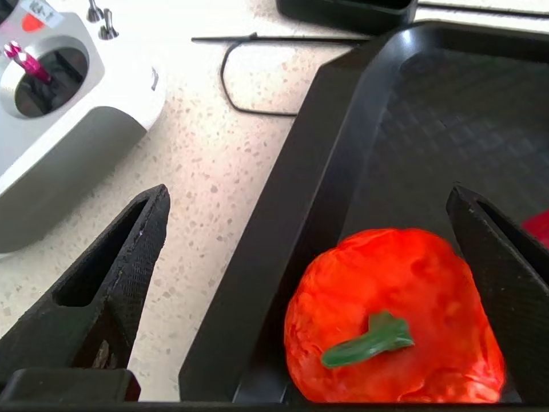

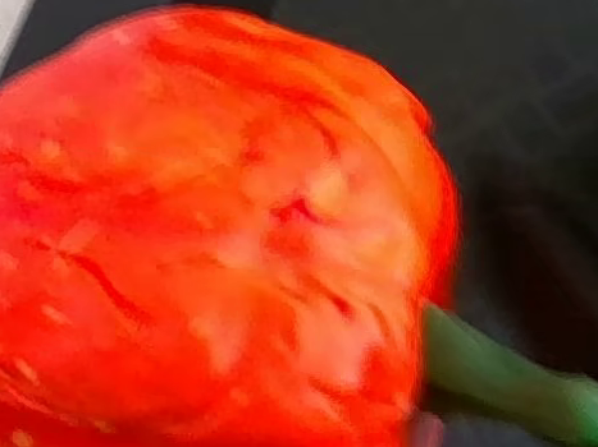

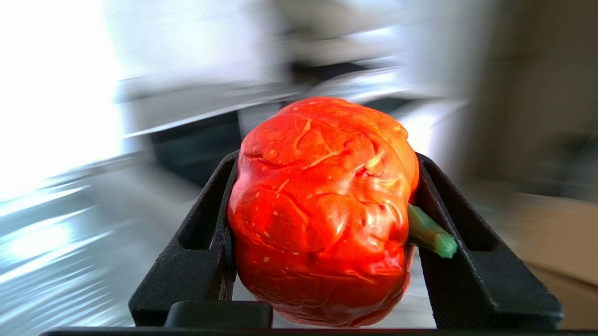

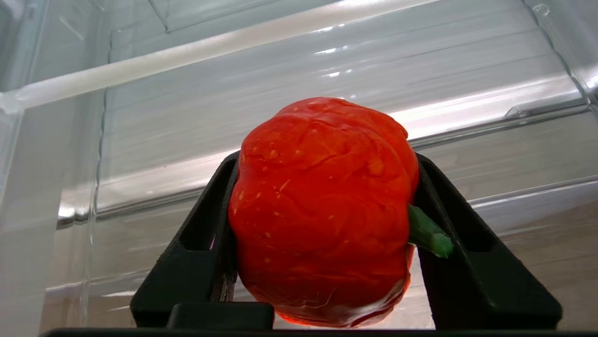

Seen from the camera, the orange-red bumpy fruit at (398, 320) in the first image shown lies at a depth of 12.3 cm.
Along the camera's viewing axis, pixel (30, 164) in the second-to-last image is 42.0 cm out.
